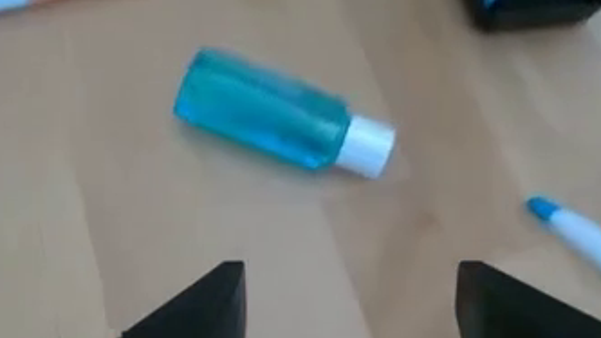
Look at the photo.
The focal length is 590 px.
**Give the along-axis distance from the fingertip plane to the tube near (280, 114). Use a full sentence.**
In the gripper's forward direction, the gap from the tips to the tube near (280, 114) measures 14.0 centimetres.

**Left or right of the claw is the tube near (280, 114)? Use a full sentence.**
With the gripper as reference, the tube near (280, 114) sits to the left.

